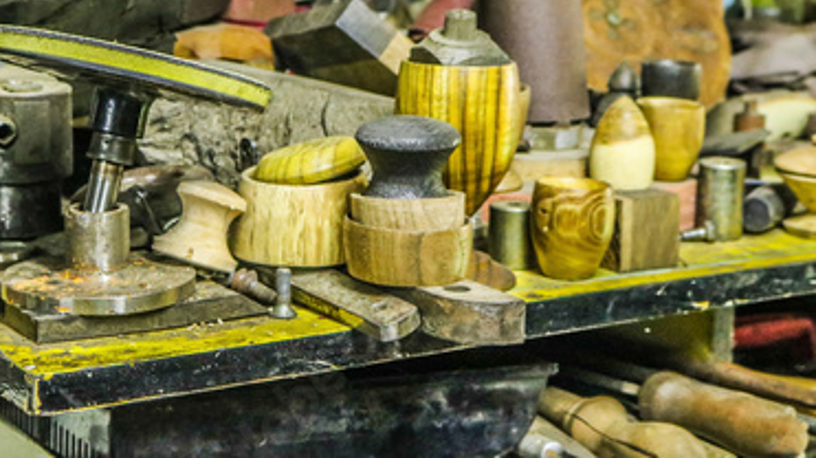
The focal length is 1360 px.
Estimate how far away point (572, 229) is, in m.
1.869
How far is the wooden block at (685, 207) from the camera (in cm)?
219.3
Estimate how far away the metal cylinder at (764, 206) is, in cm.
223.6
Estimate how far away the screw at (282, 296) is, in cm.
170.0
